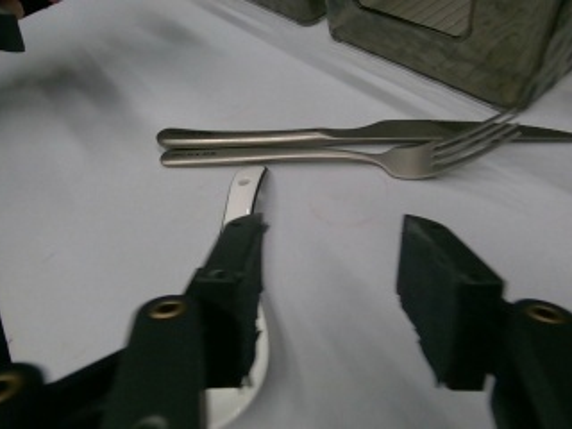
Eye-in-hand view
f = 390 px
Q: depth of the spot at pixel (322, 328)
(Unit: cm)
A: It's roughly 15.4 centimetres from the lens.
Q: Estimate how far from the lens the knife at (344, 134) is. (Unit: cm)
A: The knife at (344, 134) sits about 21.1 centimetres away.
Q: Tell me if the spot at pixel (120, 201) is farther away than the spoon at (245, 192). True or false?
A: True
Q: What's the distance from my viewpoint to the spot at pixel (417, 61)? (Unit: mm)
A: 228 millimetres, roughly.
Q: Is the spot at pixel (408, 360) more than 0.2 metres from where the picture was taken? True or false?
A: False
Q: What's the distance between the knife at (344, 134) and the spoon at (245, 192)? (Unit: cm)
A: About 6.4 centimetres, straight-line.
